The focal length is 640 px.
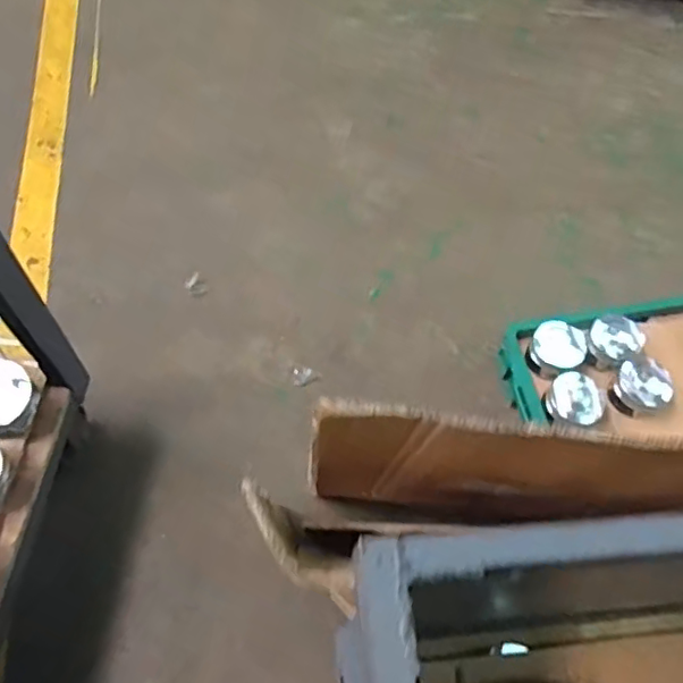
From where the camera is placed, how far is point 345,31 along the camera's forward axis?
149.4cm

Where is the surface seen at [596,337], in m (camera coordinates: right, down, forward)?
(0.421, -0.007, 1.051)

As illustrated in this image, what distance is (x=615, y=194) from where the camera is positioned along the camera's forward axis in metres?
1.35

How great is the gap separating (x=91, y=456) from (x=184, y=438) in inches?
5.90

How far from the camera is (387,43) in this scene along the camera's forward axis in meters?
1.50

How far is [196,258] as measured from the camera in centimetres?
132.9

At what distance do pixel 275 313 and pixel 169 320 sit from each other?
19.0 centimetres

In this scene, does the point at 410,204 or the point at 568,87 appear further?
the point at 568,87

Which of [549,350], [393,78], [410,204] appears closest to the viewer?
[549,350]

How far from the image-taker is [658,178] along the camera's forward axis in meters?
1.36

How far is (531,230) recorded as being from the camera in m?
1.30

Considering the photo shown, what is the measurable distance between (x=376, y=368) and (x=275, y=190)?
1.301 ft

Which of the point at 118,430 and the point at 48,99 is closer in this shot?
the point at 118,430

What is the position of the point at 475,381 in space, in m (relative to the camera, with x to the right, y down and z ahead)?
(0.236, 0.071, 1.115)

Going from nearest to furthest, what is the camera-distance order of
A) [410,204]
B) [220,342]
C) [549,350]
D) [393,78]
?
1. [549,350]
2. [220,342]
3. [410,204]
4. [393,78]

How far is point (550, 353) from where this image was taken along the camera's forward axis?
1033mm

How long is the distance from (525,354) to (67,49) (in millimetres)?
1245

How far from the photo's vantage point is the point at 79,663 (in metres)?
1.01

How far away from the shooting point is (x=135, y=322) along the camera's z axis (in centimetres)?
125.9

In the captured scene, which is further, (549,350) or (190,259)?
(190,259)

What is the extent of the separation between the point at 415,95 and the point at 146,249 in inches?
27.22

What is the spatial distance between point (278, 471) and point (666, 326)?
28.19 inches

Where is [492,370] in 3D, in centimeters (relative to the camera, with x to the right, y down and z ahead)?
(26.8, 5.1, 112.5)
